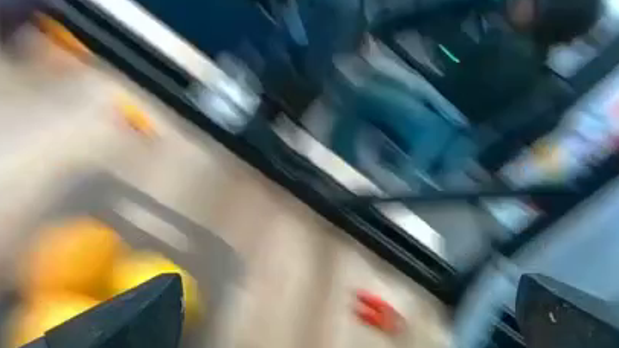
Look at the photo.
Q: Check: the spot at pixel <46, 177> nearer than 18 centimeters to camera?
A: Nope.
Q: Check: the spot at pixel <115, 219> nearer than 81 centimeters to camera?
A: Yep.
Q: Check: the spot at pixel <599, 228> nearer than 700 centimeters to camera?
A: Yep.
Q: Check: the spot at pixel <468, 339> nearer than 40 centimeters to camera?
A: Nope.
